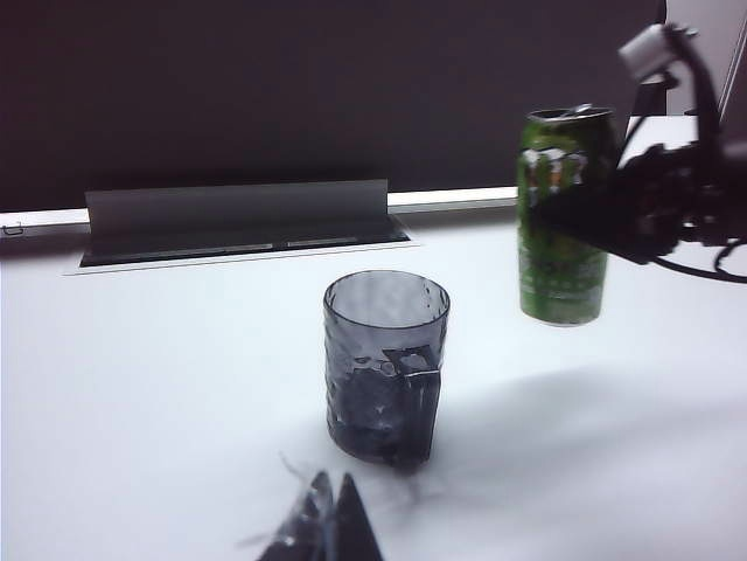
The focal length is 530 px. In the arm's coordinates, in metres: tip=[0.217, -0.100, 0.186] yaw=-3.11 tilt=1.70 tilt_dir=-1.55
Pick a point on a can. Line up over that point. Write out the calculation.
Can: at (569, 149)
Spot straight below the gripper: below the picture
Error right in the picture ≈ 0.121 m
Error up in the picture ≈ 0.256 m
Picture right, in the arm's axes = (cos(yaw), sin(yaw)) = (cos(-3.11), sin(-3.11)) = (-1.000, -0.032)
Picture up, in the arm's axes = (-sin(yaw), cos(yaw)) = (0.032, -1.000)
Move = error right × picture right + error up × picture up = 0.121 × (-1.000, -0.032) + 0.256 × (0.032, -1.000) = (-0.113, -0.260) m
Target = tip + move = (0.217, -0.100) + (-0.113, -0.260) = (0.104, -0.360) m
Length of the move = √((-0.113)² + (-0.260)²) = 0.283 m
Lined up to begin with (within 0.02 m)? 0.283 ≥ 0.02, so no
